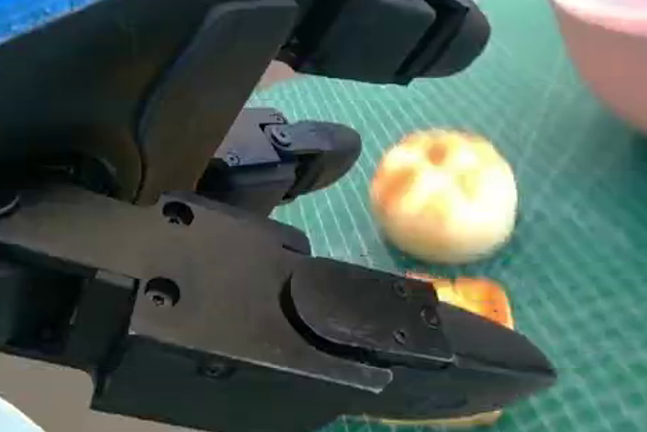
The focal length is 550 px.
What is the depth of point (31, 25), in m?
0.052
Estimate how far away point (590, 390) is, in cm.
21.7
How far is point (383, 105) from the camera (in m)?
0.435
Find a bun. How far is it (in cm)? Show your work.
Position in the image: (445, 193)
Edges: (369, 196), (518, 196)
Span in the image = 518 − 369 = 149 px
Physical span ≈ 7.8 cm
Distance from the camera = focal length × physical span / span in the image = 550 × 7.8 / 149 = 28.8 cm
